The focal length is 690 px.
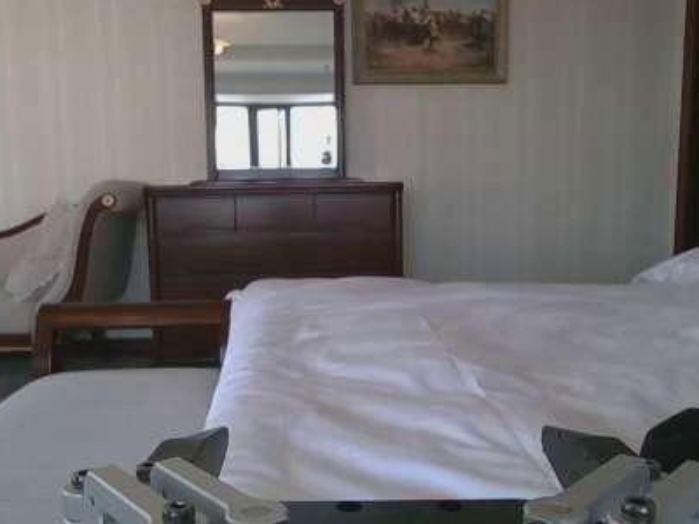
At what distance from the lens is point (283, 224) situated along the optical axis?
3.073 m

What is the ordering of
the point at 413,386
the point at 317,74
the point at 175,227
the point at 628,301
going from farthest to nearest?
1. the point at 317,74
2. the point at 175,227
3. the point at 628,301
4. the point at 413,386

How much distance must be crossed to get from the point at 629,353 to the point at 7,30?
339.8 cm

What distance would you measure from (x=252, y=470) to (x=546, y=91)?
3.370 meters

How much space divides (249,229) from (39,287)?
3.004 feet

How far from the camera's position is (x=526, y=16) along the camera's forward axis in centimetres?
353.4

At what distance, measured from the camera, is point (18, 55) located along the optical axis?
336.5cm

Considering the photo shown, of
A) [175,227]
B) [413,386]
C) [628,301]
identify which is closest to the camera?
[413,386]

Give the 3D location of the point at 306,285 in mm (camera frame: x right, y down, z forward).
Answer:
(-97, 54, 1548)

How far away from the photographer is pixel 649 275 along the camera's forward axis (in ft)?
6.277

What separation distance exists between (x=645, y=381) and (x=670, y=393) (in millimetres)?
48

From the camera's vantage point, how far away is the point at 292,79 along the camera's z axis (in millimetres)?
3443

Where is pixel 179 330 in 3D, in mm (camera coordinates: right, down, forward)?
(-767, 312, 3088)

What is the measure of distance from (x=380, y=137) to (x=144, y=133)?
1.183 metres

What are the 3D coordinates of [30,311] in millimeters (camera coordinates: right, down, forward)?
(-1322, 207, 2834)

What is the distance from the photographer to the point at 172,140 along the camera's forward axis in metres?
3.464

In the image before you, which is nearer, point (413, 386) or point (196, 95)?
point (413, 386)

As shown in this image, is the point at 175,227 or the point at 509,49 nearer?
the point at 175,227

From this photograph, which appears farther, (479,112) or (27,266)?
(479,112)

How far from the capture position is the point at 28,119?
339.8 centimetres

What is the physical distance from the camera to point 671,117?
143.13 inches

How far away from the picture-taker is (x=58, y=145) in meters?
3.422

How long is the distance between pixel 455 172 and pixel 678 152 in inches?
46.34
